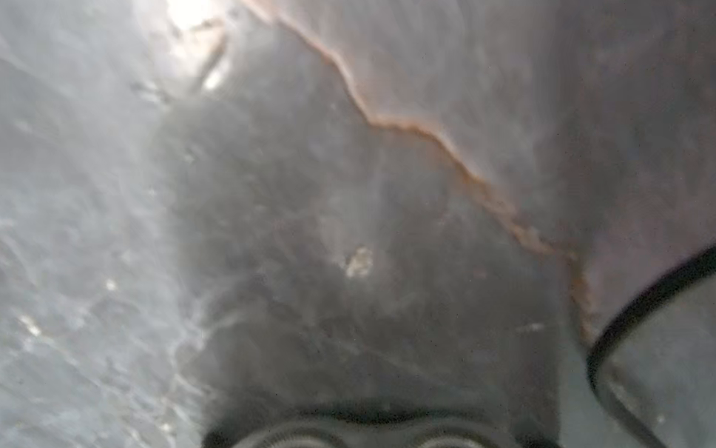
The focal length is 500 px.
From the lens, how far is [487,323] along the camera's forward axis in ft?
0.24

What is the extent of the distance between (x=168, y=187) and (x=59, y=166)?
13 mm

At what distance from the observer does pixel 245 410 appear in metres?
0.09

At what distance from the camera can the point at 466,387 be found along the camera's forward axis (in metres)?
0.08

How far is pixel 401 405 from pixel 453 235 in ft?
0.12

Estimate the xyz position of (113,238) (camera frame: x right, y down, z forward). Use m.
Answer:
(-0.033, 0.002, 0.068)

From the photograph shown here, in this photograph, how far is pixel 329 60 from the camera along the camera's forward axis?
0.05 m

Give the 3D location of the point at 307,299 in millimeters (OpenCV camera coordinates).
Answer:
(-7, 10, 73)

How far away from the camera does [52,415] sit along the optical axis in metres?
0.09

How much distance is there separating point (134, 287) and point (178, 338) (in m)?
0.01

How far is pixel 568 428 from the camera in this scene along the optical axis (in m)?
0.09

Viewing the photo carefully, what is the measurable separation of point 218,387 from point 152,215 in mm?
34

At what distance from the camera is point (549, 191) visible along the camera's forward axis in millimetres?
60

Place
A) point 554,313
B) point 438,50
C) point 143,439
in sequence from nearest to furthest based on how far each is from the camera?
point 438,50 < point 554,313 < point 143,439

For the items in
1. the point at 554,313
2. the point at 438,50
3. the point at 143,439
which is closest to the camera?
the point at 438,50

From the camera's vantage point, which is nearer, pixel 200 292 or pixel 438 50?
pixel 438 50

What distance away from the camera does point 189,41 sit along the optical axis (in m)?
0.05

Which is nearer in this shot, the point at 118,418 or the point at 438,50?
the point at 438,50

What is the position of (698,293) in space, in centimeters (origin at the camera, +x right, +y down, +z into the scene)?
(4.8, 0.9, 6.9)

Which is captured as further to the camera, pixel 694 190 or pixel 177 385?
pixel 177 385

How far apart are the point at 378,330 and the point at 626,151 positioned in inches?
1.62

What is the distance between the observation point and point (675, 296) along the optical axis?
70 millimetres
